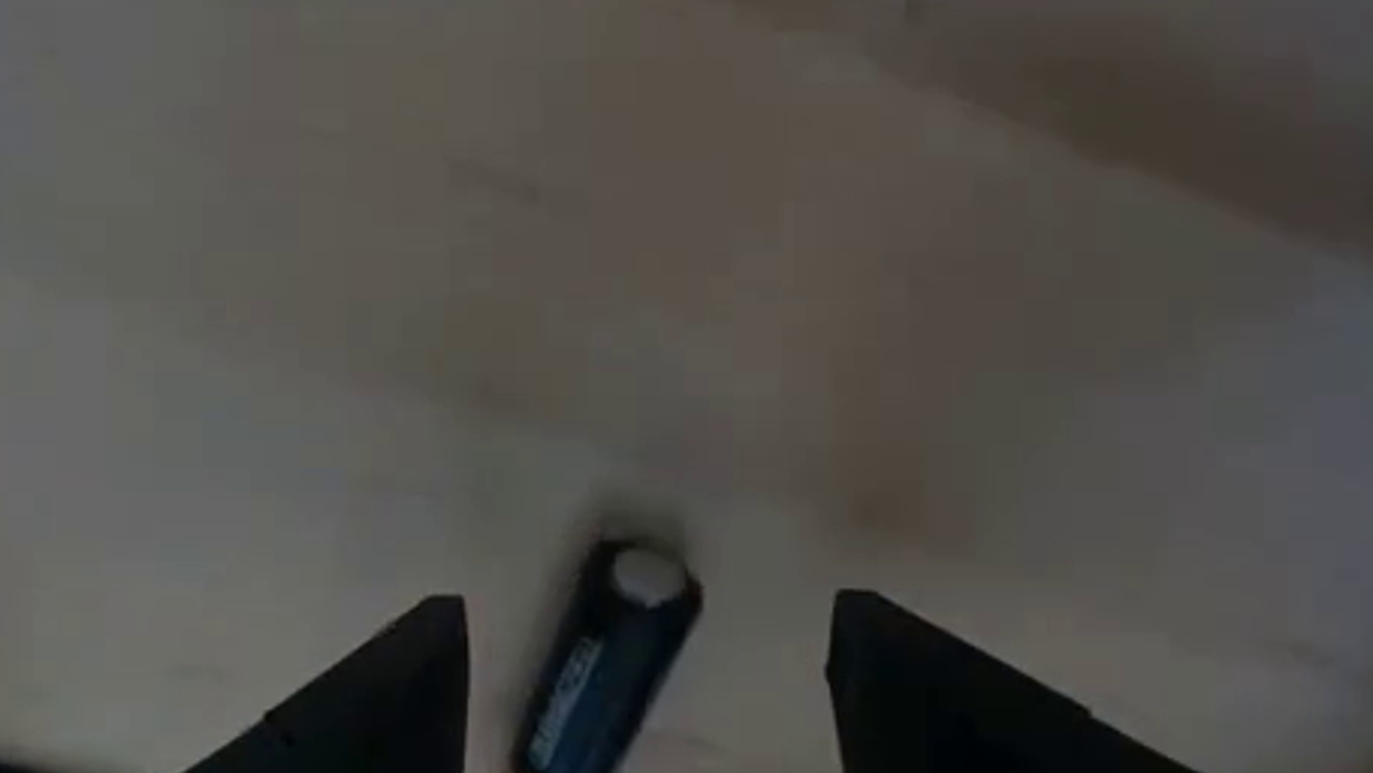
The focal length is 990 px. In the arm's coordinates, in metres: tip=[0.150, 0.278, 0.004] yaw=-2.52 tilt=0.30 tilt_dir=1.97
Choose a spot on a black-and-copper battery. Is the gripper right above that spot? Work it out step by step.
Black-and-copper battery: pixel (602, 702)
Where the gripper would land: (644, 607)
Offset right in the picture ≈ -0.004 m
Offset up in the picture ≈ -0.013 m
Picture right, in the arm's axes = (cos(yaw), sin(yaw)) = (cos(-2.52), sin(-2.52)) = (-0.813, -0.582)
Picture up, in the arm's axes = (-sin(yaw), cos(yaw)) = (0.582, -0.813)
Move = offset right * picture right + offset up * picture up = -0.004 * (-0.813, -0.582) + (-0.013) * (0.582, -0.813) = (-0.004, 0.013) m
New position = tip + move = (0.150, 0.278) + (-0.004, 0.013) = (0.146, 0.291) m
Distance to move = sqrt((-0.004)^2 + 0.013^2) = 0.014 m
Lined up (within 0.02 m)? 0.014 < 0.02, so yes
